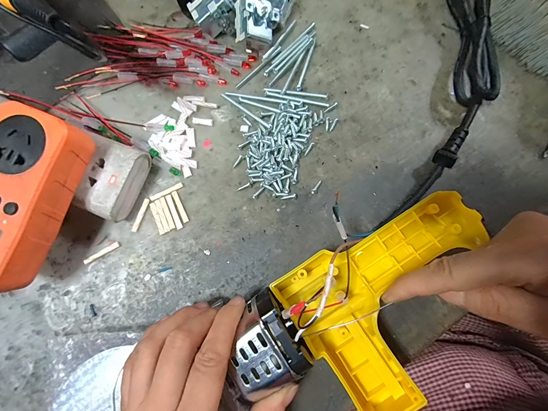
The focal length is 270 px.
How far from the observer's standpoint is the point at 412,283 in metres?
0.16

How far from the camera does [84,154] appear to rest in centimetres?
20.3

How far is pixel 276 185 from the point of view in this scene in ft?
0.78

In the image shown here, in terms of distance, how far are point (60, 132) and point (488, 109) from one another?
0.36m

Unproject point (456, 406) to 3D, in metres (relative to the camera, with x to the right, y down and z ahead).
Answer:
(0.171, 0.189, 0.249)

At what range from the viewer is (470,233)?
190 millimetres

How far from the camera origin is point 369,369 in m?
0.20

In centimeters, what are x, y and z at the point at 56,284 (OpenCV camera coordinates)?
(-18.3, 6.6, 22.4)

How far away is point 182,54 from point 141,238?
0.602 feet

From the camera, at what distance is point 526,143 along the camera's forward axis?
0.24 meters

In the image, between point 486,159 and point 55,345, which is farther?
point 486,159

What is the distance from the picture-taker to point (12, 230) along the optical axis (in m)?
0.18

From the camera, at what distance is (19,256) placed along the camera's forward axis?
0.590 ft

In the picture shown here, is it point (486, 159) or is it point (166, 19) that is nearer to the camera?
point (486, 159)

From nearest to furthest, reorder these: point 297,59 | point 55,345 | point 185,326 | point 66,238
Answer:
point 185,326 → point 55,345 → point 66,238 → point 297,59

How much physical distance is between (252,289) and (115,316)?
114 mm

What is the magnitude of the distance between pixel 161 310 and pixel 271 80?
0.762 ft

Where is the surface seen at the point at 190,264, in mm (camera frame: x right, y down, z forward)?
(-71, 50, 225)

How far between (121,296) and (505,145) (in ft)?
1.20

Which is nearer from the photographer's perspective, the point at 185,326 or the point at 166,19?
the point at 185,326

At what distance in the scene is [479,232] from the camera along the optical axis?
18.7 centimetres

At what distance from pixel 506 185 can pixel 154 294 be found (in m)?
0.32

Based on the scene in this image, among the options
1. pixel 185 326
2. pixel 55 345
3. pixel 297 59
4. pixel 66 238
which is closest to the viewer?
pixel 185 326
